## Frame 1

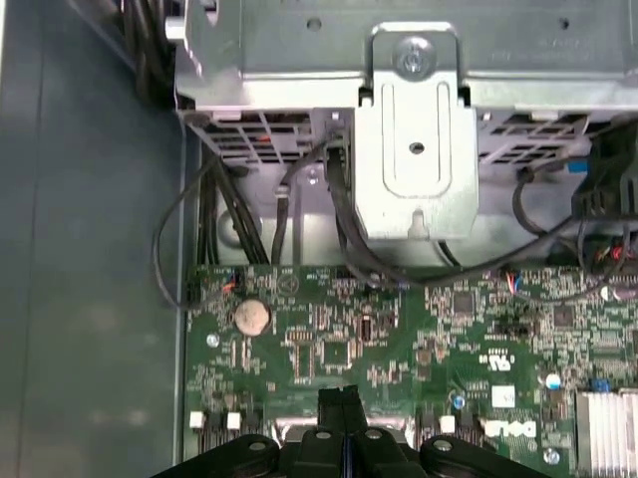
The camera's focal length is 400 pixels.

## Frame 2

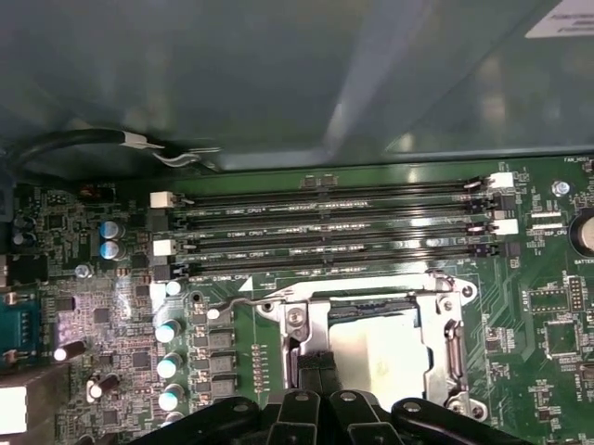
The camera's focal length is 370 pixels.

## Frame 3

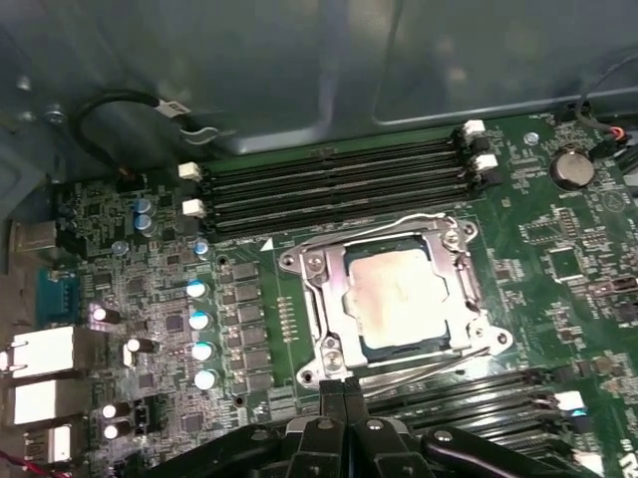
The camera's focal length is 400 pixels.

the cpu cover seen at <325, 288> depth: 188 mm
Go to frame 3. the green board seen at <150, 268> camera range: 195 mm
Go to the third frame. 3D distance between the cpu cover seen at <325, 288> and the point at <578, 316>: 125 mm
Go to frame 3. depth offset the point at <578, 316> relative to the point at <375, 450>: 96 mm
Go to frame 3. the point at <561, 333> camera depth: 190 mm
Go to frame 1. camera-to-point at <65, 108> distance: 131 mm
